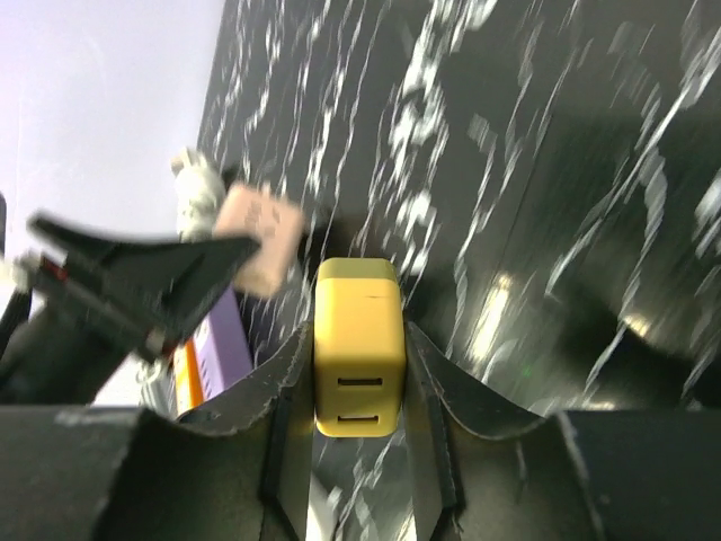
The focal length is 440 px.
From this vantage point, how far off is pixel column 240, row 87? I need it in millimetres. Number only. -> 521
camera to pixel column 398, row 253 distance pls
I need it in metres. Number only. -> 0.253
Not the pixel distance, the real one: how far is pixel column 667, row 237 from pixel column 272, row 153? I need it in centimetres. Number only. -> 34.9
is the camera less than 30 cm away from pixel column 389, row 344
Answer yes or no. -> Yes.
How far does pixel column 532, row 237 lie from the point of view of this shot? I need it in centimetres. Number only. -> 18.3
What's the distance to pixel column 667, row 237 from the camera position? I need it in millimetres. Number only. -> 143
